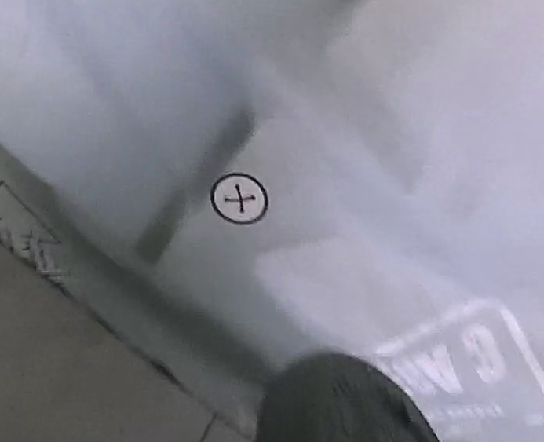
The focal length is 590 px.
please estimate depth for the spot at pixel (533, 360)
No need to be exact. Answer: It's 30cm away.
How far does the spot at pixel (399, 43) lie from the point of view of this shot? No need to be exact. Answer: I'd estimate 25cm.
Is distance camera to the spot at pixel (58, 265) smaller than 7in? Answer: No
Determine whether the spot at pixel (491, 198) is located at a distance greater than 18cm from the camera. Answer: Yes
